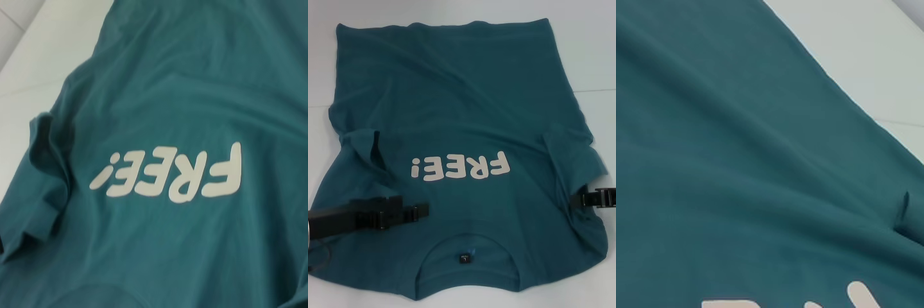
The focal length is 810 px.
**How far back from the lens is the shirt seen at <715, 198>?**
About 15 inches

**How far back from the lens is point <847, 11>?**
About 32 inches

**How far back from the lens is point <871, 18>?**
About 33 inches

